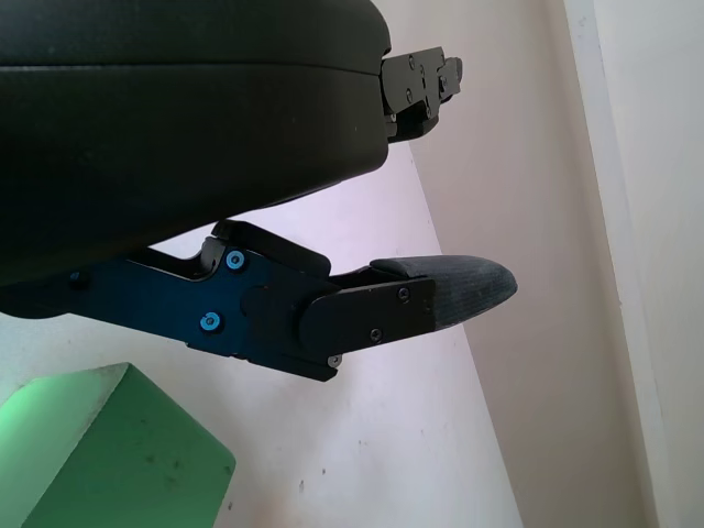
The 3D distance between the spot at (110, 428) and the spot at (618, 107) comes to 50.4 cm.
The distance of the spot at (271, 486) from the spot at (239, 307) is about 15.0 cm.
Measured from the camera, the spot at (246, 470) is 18.6 cm away.
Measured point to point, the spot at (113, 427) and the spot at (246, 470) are 10.9 cm apart.
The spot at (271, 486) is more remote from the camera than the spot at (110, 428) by 10.5 cm.
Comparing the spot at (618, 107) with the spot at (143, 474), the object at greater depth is the spot at (618, 107).
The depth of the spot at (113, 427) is 9.2 cm.
